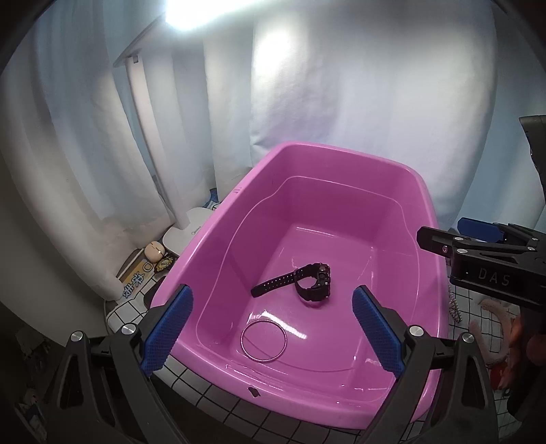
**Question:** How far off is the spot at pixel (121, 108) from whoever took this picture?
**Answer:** Maybe 8.9 inches.

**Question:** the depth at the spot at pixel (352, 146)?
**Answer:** Roughly 13.5 inches.

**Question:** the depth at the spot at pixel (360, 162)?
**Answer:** That's 12.7 inches.

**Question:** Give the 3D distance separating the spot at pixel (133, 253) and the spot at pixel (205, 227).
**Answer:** That's roughly 13.7 inches.

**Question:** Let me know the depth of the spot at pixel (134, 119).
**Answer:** Maybe 10.0 inches.

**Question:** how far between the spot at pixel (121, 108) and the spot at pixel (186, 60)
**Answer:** Around 6.8 inches, point to point.

